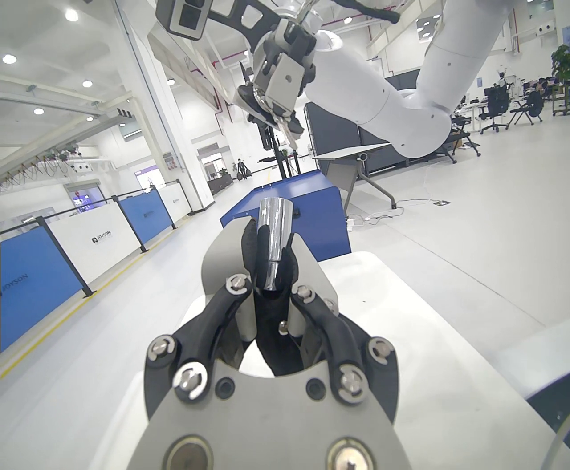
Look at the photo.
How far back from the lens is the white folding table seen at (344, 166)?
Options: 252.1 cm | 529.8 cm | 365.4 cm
252.1 cm
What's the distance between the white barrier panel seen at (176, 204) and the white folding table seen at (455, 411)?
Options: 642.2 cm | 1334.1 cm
642.2 cm
